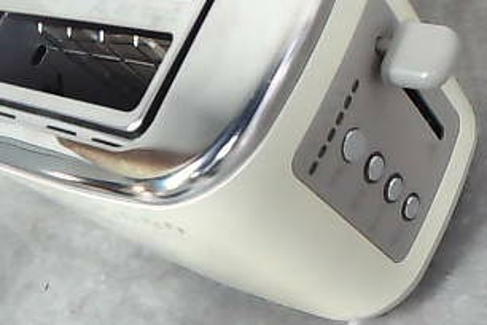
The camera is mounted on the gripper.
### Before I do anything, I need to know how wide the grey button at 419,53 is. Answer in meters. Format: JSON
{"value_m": 0.029}

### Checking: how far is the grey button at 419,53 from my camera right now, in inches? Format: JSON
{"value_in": 11.3}

